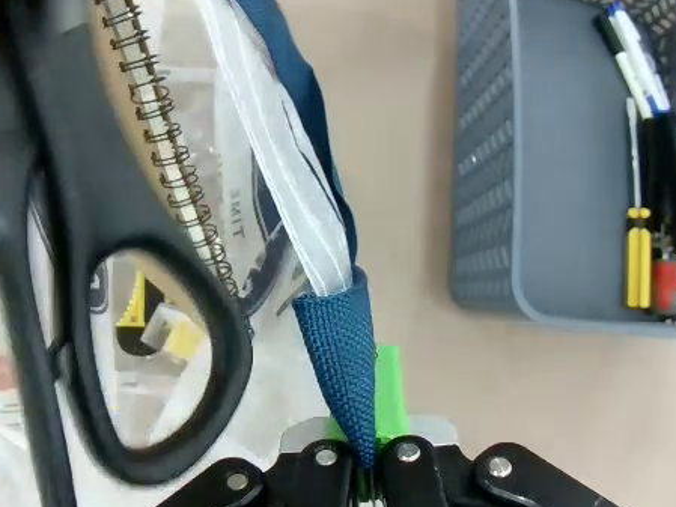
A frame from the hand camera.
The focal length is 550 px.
So how far away from us is pixel (512, 373) in this picture?
14.6 inches

How far apart, point to point, are pixel (506, 109) and pixel (544, 217)?
5.5 inches

How far from the camera would you say pixel (496, 346) is?
14.6 inches

